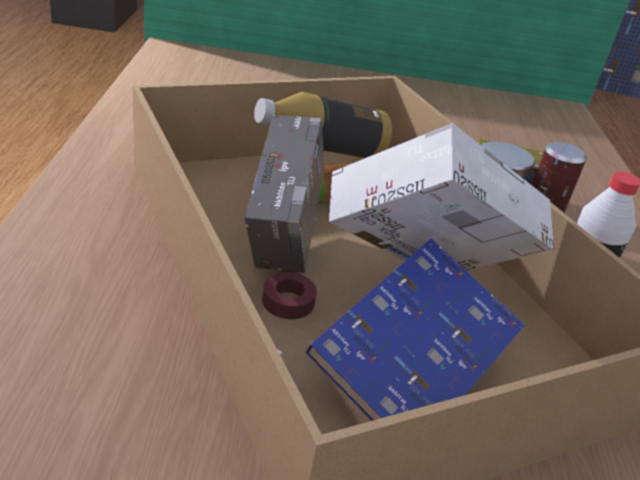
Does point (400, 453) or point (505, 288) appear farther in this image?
point (505, 288)

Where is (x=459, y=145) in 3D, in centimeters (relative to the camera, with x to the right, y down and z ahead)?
(13.0, -8.8, 63.0)

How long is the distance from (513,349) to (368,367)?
211 millimetres

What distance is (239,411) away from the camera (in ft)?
2.034

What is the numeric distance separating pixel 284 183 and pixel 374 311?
190mm

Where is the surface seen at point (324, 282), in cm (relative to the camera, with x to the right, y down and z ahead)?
(0.5, 5.0, 79.2)

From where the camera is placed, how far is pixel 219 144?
38.67 inches

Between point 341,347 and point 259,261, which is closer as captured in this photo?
point 341,347

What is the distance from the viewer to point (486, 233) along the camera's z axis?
2.315 feet

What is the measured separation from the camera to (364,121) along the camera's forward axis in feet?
2.872

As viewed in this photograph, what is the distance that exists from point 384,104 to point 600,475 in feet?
2.086

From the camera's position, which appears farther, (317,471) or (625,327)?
(625,327)

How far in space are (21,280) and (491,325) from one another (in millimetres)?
496

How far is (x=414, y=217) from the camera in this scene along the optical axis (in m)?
0.682

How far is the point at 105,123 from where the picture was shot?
1045 mm

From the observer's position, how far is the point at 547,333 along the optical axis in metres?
0.772

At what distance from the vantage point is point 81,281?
0.739 metres

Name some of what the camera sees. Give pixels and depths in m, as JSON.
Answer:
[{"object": "box", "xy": [442, 201], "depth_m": 0.646}, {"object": "bottle", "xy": [337, 122], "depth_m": 0.852}]
